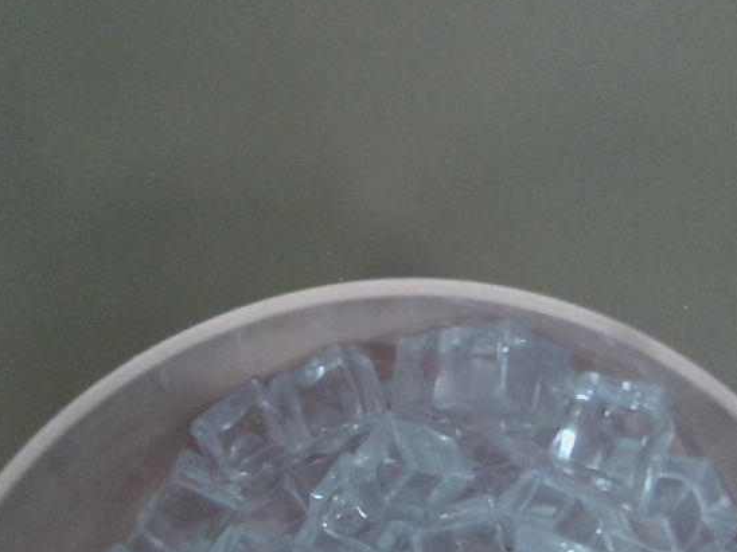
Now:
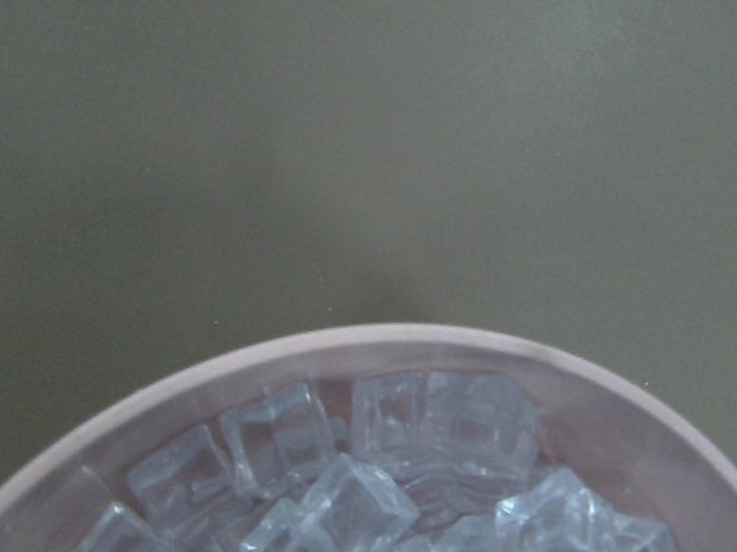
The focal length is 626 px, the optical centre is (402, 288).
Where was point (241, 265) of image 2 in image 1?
[254, 253]
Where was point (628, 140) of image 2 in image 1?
[637, 55]
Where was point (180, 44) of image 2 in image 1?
[165, 51]
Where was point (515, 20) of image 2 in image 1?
out of view
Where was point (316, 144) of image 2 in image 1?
[308, 122]
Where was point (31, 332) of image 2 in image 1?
[76, 345]
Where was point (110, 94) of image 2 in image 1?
[109, 112]
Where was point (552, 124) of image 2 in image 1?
[549, 54]
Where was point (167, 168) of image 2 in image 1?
[171, 172]
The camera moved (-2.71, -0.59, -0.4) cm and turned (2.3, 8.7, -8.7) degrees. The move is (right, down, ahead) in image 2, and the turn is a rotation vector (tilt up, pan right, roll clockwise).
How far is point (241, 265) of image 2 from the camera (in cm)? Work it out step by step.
Same point in image 1: (254, 253)
Lens distortion: small
Corrected for the turn = (254, 253) rotated by (-2.3, -8.7, 8.7) degrees = (155, 247)
Parallax in x = 155 - 241 = -86 px
Pixels from centre = 155 - 402 = -247 px
Depth = (focal length × move right - pixels from centre × move ahead) / parallax = (626 × (-2.71) - (-247) × (-0.4)) / (-86) = (-1696.46 - 98.8) / (-86) = -1795.26 / (-86) = 20.9 cm
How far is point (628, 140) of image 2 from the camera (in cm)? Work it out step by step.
Same point in image 1: (637, 55)
Lens distortion: small
Corrected for the turn = (637, 55) rotated by (-2.3, -8.7, 8.7) degrees = (560, 122)
Parallax in x = 560 - 628 = -68 px
Pixels from centre = 560 - 402 = 158 px
Depth = (focal length × move right - pixels from centre × move ahead) / parallax = (626 × (-2.71) - 158 × (-0.4)) / (-68) = (-1696.46 - (-63.2)) / (-68) = -1633.26 / (-68) = 24.0 cm
